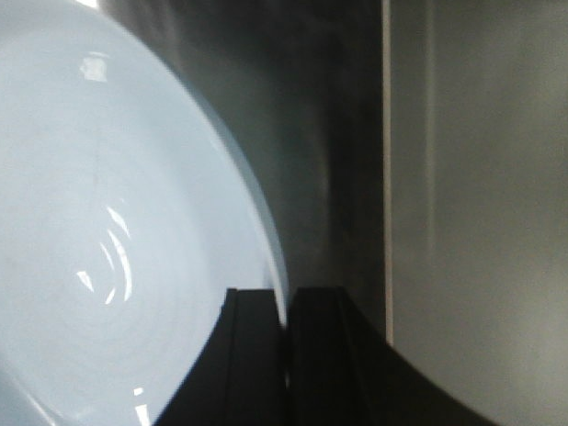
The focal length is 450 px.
I'd like to know the distance between the surface at <339, 192> and the surface at <242, 157>. Report lengths in cm.
6.7

Is the surface at <263, 341> nearer the camera than the surface at <90, 150>, or is it the reverse?
surface at <263, 341>

Camera distance of the surface at <535, 140>? Report lengths in cm.
89.0

Estimate depth: the surface at <242, 157>. Report lengths in cm.
13.0

Compare the depth of the surface at <542, 329> and the surface at <204, 73>; which is closer to the camera?
surface at <204, 73>

Estimate how far from the lens the surface at <339, 192> is. Report lengths in cm.
18.7

